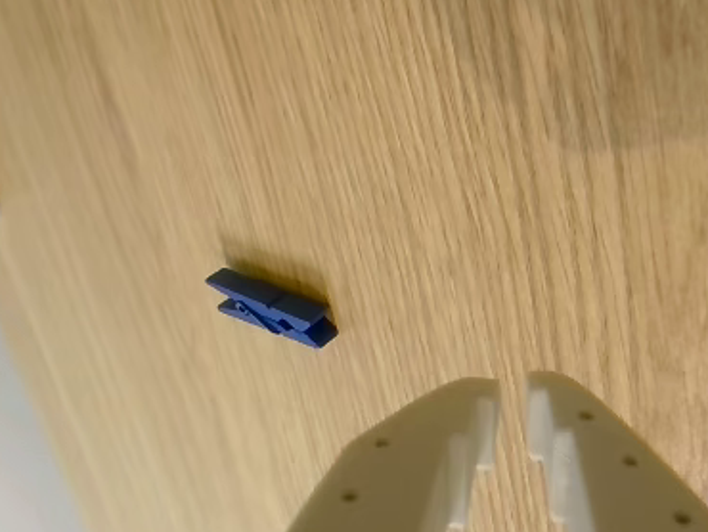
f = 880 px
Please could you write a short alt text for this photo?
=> A blue clothespin lies on a pale wooden surface, with a robot gripper's two fingers at the bottom edge.
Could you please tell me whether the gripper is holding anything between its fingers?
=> No, there is nothing between the gripper's fingers.
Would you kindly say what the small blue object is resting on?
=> The small blue object is resting on a light wood-grain surface.
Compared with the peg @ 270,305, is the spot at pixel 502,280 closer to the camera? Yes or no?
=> Yes.
